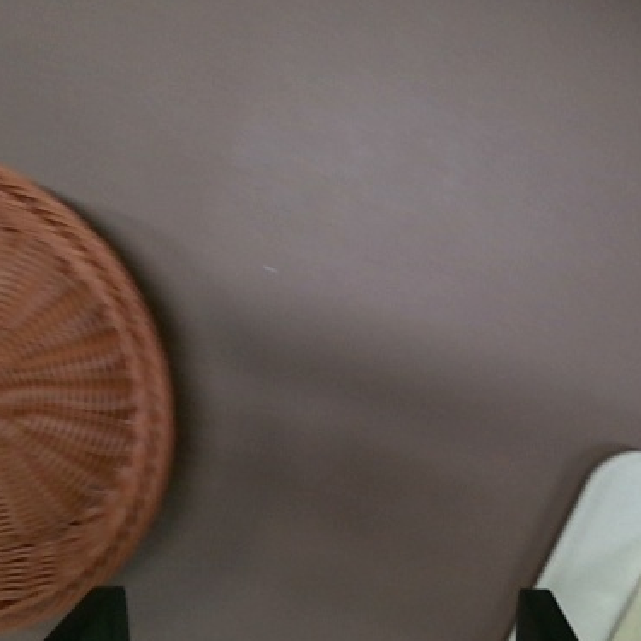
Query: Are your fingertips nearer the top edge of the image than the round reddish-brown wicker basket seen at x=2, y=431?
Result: No
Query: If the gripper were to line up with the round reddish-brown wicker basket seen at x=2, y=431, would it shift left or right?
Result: Left
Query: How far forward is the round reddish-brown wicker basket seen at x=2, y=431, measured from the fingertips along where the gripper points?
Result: Approx. 26.4 cm
